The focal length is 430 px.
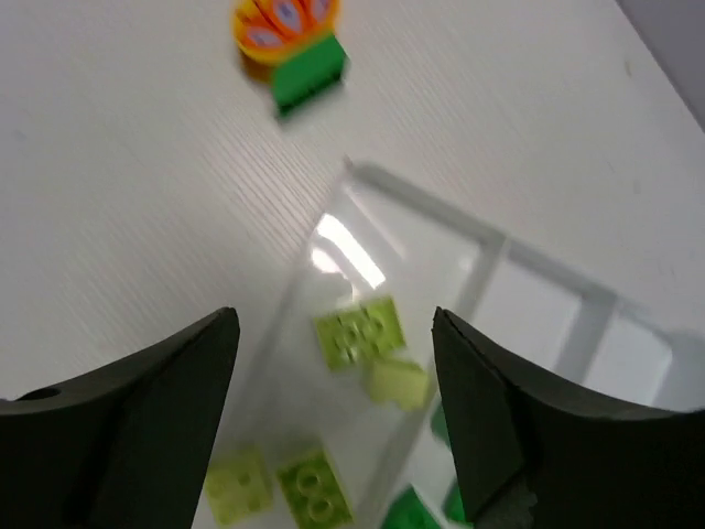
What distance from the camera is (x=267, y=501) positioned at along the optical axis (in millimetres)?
240

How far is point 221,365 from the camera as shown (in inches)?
5.30

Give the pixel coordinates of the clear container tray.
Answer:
[529,259]

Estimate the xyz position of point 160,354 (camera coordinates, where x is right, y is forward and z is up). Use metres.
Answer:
(-0.045, 0.101, -0.020)

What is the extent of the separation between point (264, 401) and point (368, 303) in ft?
0.286

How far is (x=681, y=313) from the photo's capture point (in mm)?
288

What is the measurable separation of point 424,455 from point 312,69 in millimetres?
239

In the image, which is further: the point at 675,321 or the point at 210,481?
the point at 675,321

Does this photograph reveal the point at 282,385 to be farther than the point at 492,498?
Yes

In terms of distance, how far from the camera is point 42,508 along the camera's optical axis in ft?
0.202

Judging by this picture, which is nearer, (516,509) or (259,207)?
(516,509)

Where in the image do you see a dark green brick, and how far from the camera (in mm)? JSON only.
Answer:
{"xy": [310, 72], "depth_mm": 235}

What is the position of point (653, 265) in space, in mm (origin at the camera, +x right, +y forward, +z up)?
(204, 289, 4)

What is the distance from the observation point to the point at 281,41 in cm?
23.3

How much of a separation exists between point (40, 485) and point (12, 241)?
23.9 cm

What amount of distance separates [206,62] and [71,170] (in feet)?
0.327

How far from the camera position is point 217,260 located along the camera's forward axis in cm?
25.4

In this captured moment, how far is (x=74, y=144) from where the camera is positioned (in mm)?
244

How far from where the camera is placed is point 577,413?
6.2 centimetres
